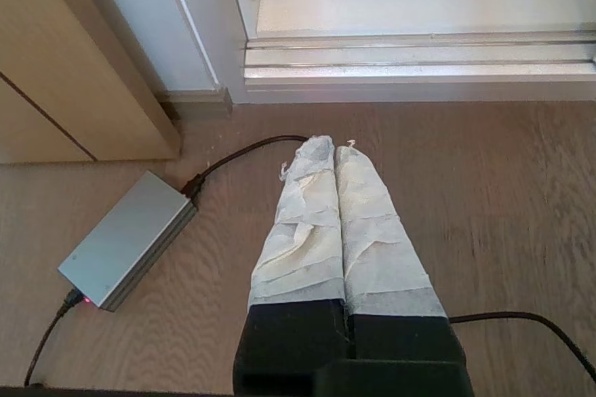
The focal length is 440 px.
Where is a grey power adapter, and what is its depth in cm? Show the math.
Pixel: (111, 260)
Edges: (82, 293), (175, 191)
Size in pixels = √((175 − 82)² + (293 − 191)²) = 138 px
True size ≈ 20.5 cm
Distance from the camera = focal length × true size / size in pixels = 440 × 20.5 / 138 = 65.4 cm
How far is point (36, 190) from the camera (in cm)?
81.2
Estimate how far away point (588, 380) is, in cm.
61.6
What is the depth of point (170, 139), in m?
0.752
